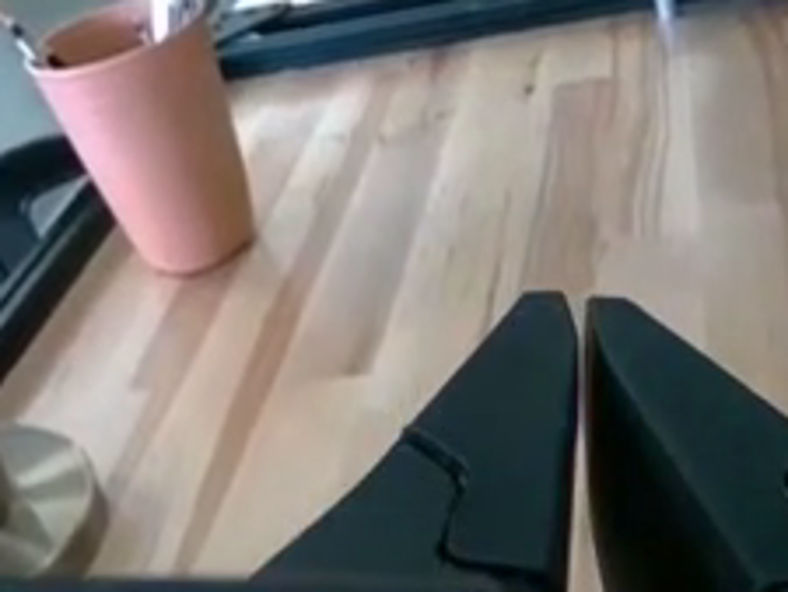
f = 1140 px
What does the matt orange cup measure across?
~2.8 inches.
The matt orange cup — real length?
~5.4 inches.
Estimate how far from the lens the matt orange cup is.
~20.1 inches.
